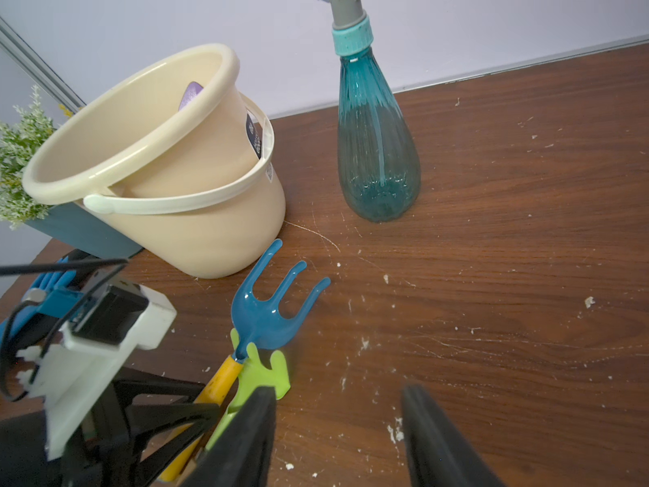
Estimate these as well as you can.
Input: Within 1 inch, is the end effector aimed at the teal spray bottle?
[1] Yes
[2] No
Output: 2
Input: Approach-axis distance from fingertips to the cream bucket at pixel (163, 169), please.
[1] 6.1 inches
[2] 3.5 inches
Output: 1
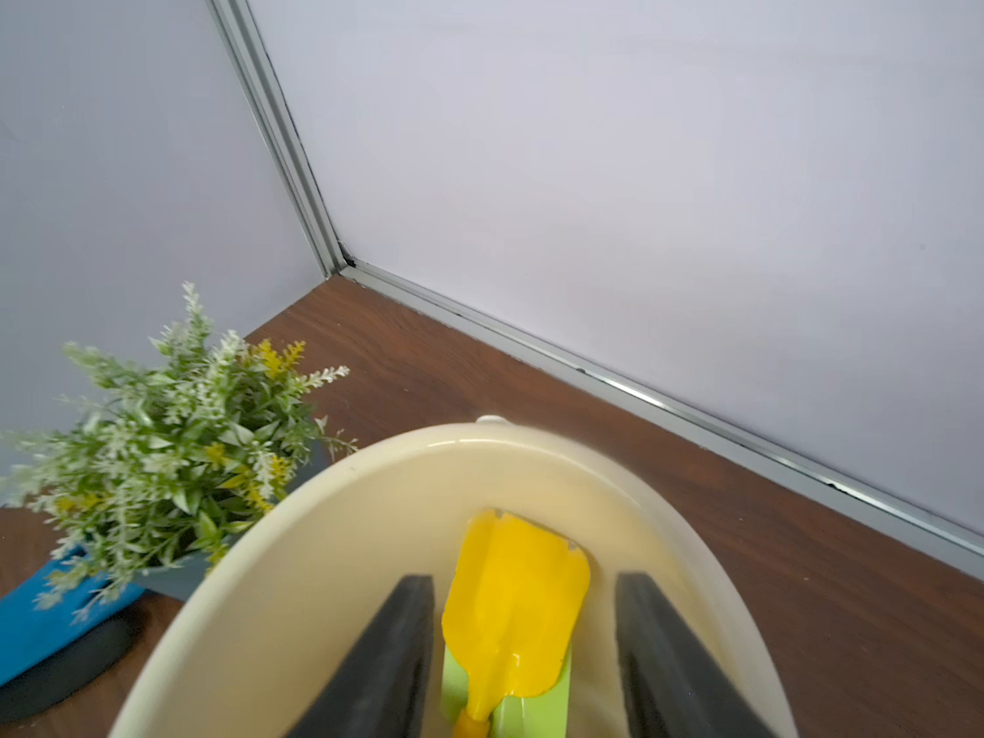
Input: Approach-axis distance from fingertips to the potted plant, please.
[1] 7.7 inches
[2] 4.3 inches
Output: 2
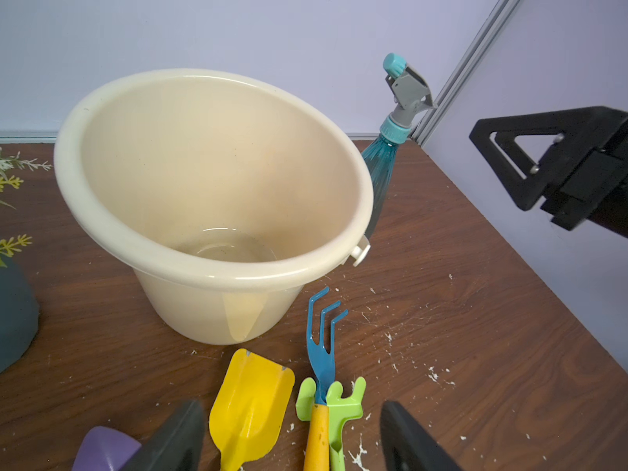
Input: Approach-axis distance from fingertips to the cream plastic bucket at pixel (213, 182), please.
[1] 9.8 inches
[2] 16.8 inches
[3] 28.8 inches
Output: 1
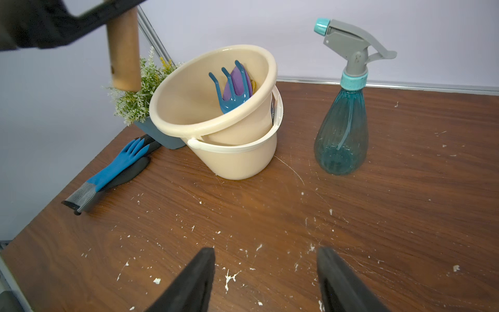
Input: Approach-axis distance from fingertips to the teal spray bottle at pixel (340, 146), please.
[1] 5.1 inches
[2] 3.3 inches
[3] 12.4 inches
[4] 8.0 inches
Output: 4
